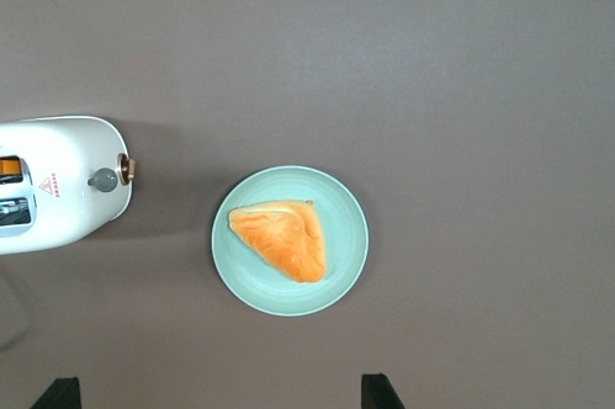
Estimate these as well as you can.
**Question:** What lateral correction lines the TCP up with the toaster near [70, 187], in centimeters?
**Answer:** left: 17.1 cm

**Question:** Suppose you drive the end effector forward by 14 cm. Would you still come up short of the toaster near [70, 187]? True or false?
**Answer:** true

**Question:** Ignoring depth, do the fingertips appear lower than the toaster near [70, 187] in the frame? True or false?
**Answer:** true

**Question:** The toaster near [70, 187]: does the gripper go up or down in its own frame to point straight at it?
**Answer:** up

